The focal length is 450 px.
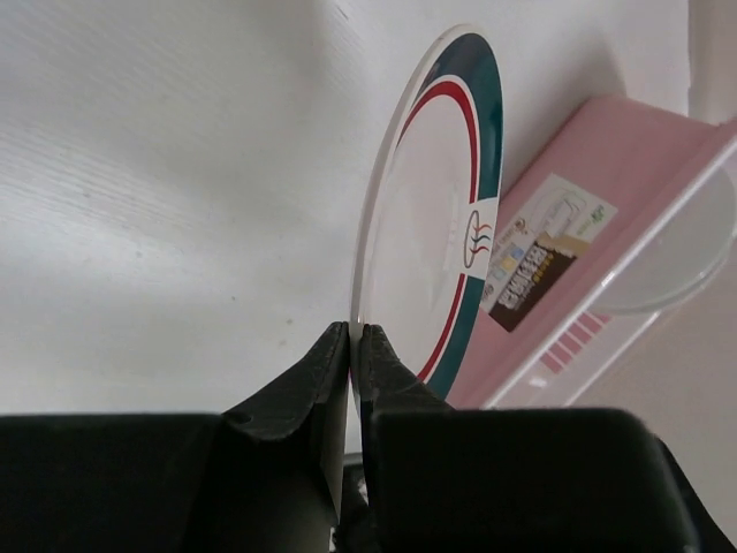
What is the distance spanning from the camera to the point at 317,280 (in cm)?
39.9

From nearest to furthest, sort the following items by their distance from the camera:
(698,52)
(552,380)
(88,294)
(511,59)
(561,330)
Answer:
(88,294), (511,59), (561,330), (698,52), (552,380)

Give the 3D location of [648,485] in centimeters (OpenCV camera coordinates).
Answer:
(1.9, 1.4, 3.0)

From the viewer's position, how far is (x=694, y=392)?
724 mm

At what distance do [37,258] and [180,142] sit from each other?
0.103m

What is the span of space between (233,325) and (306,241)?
94 millimetres

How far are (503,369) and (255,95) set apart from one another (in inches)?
12.01

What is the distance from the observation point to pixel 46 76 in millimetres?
204

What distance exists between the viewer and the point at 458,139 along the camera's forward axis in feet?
0.691

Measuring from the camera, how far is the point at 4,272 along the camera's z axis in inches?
9.67

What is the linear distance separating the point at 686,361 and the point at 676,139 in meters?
0.504

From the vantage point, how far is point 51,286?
26.5cm

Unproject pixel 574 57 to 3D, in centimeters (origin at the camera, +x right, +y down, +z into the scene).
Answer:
(18.6, -20.8, 41.0)

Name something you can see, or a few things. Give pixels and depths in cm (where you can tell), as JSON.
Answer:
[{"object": "dish rack", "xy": [598, 230], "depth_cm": 40.6}, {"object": "white plate", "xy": [433, 219]}]

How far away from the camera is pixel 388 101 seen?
322 mm

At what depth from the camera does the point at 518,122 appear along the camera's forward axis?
0.424 meters

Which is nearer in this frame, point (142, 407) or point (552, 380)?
point (142, 407)

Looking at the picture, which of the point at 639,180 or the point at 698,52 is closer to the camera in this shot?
the point at 639,180
